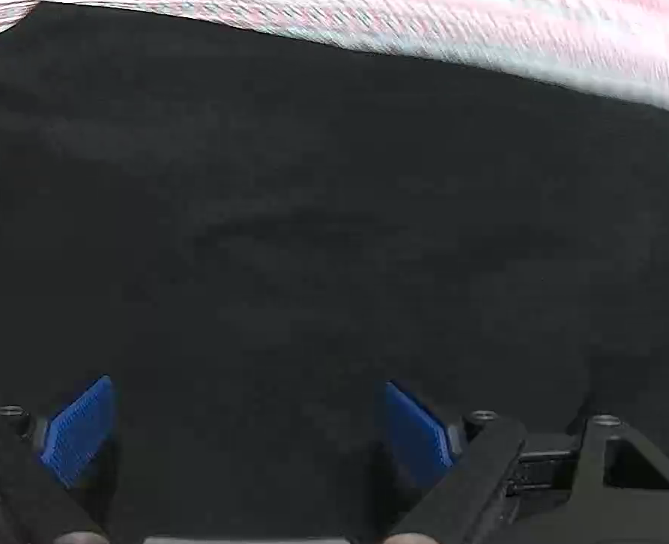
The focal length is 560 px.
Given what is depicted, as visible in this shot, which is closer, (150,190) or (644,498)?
(644,498)

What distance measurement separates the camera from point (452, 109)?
267mm

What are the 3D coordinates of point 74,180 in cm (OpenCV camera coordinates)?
(-10.3, -3.6, 20.4)

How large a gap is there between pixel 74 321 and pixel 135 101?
0.114 metres

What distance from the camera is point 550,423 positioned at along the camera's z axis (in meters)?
0.183

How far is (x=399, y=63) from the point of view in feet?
0.922

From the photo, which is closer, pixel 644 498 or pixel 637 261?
pixel 644 498

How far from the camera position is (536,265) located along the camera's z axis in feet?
0.736

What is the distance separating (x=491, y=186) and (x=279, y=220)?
3.91 inches

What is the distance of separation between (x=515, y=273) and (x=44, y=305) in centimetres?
17.9

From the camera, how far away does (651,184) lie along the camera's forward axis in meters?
0.275

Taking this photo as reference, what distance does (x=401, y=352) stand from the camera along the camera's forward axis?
191 millimetres

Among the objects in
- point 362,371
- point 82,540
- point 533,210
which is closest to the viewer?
point 82,540

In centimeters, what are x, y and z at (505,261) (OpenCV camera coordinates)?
(7.0, -0.4, 22.2)

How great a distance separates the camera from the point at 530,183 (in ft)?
0.820

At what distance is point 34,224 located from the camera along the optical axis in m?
0.189

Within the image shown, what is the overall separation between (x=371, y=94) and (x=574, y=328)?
144 mm

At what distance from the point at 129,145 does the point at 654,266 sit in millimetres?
248

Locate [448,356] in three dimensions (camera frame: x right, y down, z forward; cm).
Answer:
(4.0, 3.0, 19.3)

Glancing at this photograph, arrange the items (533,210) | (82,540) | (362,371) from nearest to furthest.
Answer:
(82,540) → (362,371) → (533,210)

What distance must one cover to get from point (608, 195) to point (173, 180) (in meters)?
0.210

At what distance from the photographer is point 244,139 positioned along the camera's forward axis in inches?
9.10

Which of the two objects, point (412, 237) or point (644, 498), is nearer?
point (644, 498)
